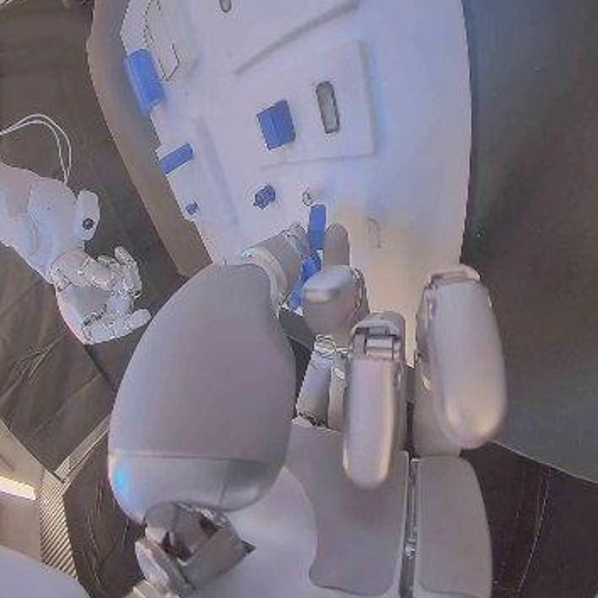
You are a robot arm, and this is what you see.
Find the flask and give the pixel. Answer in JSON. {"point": null}
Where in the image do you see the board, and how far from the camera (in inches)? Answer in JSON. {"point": [385, 154], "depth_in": 4.7}
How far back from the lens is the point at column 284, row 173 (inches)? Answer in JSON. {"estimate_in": 7.0}
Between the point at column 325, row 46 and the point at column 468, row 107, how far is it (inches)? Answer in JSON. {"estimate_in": 3.2}
